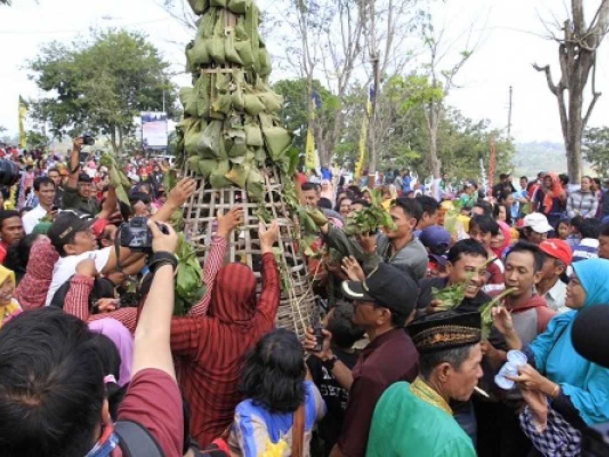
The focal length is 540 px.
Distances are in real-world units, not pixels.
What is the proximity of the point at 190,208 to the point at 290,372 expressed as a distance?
1178 millimetres

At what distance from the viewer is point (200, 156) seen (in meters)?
3.04

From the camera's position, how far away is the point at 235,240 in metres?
3.15

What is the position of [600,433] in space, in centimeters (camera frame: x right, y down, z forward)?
(51, 35, 93)

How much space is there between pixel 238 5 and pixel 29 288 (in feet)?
7.48

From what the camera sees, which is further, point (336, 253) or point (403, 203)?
point (403, 203)

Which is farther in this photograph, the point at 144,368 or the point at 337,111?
the point at 337,111

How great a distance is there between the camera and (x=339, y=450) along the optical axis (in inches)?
98.6

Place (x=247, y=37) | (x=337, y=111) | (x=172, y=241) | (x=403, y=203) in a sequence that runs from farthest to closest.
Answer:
(x=337, y=111), (x=403, y=203), (x=247, y=37), (x=172, y=241)

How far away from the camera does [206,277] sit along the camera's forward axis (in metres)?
2.86

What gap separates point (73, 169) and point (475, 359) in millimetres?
5772

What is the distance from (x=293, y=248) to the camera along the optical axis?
328 centimetres

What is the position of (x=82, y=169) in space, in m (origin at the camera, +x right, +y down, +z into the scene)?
(-3.19, -0.85, 7.74)

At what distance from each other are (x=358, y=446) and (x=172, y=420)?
1152 mm

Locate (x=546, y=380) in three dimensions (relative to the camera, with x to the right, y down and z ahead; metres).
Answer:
(1.06, 0.66, 2.38)

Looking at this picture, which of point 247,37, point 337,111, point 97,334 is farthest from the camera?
point 337,111

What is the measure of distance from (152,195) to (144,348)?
791 cm

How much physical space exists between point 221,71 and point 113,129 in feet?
108

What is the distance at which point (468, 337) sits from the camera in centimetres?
221

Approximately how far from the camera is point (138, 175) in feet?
67.8

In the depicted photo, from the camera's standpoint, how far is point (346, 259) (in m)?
3.38

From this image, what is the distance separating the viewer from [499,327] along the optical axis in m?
2.90
